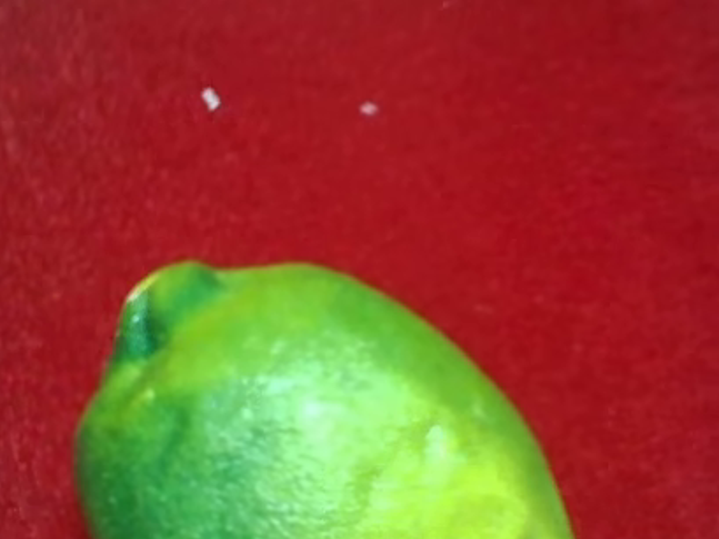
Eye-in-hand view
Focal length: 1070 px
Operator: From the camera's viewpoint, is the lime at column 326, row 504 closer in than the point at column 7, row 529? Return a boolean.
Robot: True
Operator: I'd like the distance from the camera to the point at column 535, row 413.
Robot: 7.8 in.
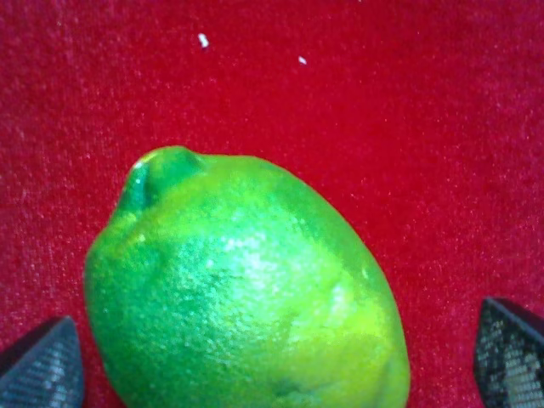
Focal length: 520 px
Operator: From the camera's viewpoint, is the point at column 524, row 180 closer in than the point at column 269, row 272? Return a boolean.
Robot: False
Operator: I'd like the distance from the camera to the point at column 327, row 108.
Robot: 5.9 in.
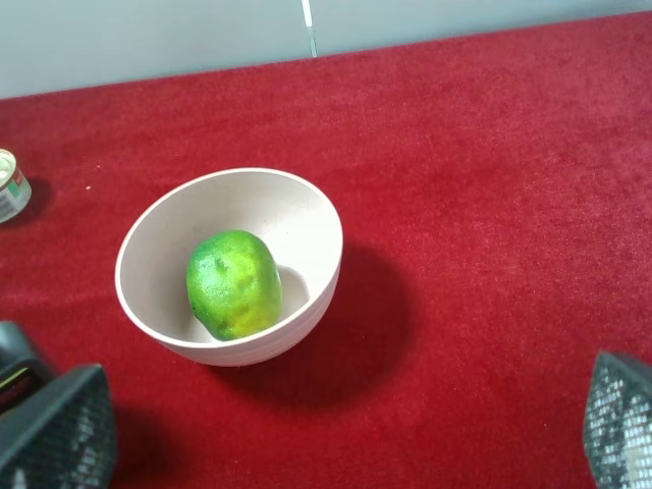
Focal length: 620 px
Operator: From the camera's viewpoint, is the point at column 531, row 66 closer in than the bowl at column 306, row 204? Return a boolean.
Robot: False
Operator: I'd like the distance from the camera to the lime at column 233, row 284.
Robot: 15.8 in.
